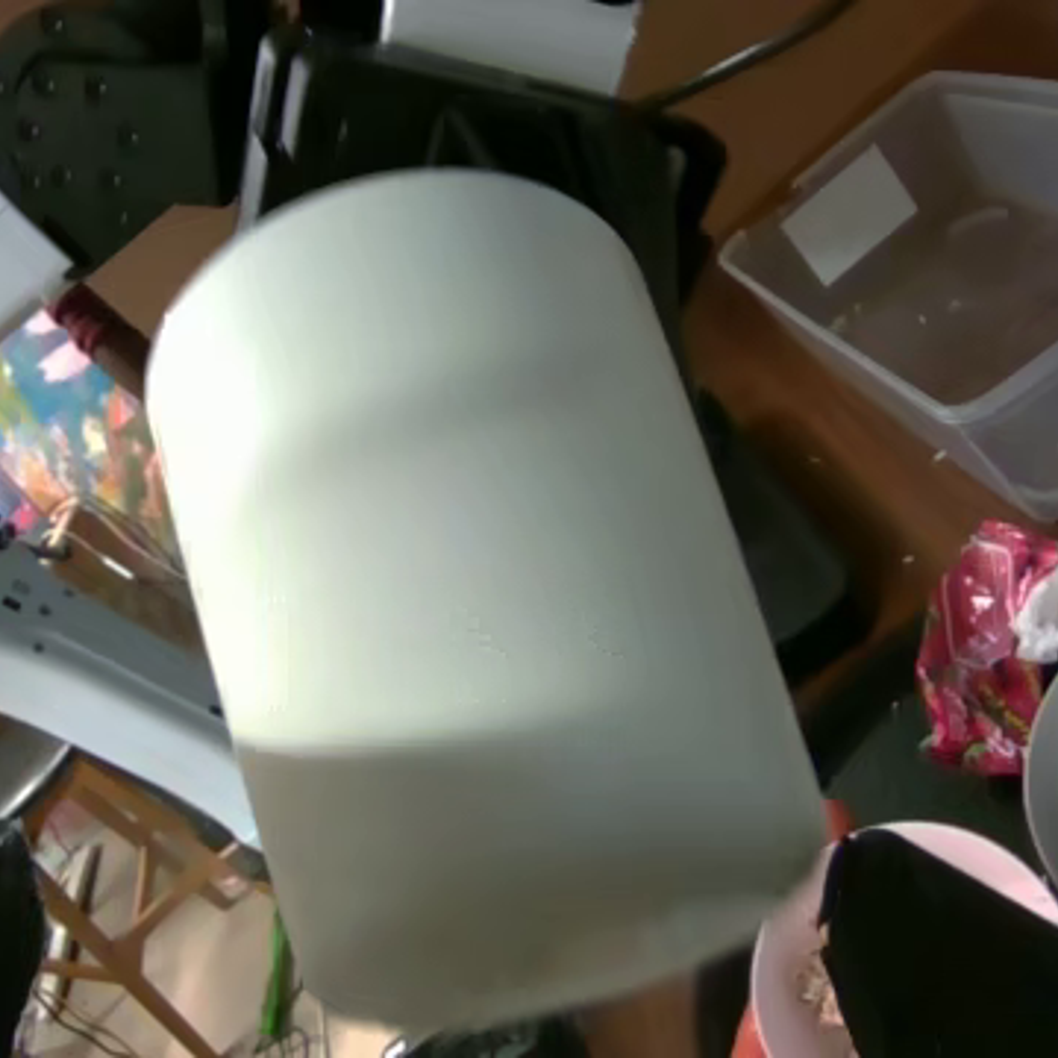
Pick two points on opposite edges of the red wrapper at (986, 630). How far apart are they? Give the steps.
True span ≈ 11.3 cm
Opposite edges: (968, 769), (1000, 524)
Span in the image = sqrt((1000 - 968)^2 + (769 - 524)^2) = 247 px
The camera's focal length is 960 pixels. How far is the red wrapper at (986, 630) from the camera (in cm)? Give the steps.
Depth = focal length * true span / span in the image = 960 * 11.3 / 247 = 43.9 cm
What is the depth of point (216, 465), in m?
0.112
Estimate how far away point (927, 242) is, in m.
0.690
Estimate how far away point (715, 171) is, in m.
0.219
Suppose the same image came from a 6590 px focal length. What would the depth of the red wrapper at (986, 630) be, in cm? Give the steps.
Depth = focal length * true span / span in the image = 6590 * 11.3 / 247 = 301.5 cm
